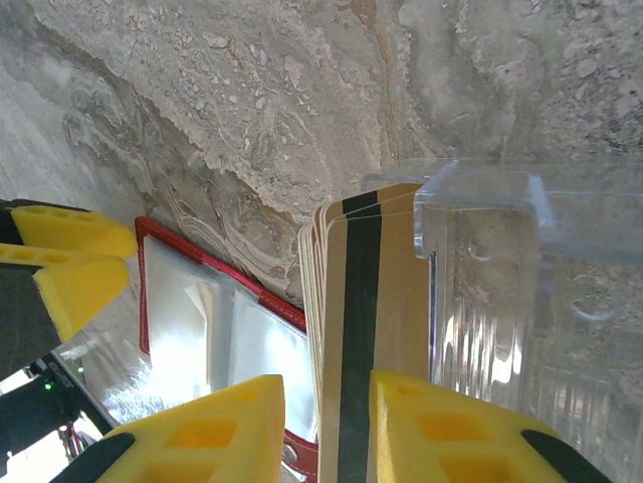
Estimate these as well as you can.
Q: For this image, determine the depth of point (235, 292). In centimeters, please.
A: roughly 19.4 centimeters
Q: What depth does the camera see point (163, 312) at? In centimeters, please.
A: roughly 22.6 centimeters
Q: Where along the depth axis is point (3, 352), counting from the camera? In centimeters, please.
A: roughly 16.2 centimeters
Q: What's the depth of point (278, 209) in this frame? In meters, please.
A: roughly 0.170 meters
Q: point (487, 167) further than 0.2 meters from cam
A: no
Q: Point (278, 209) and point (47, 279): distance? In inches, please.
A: roughly 3.9 inches
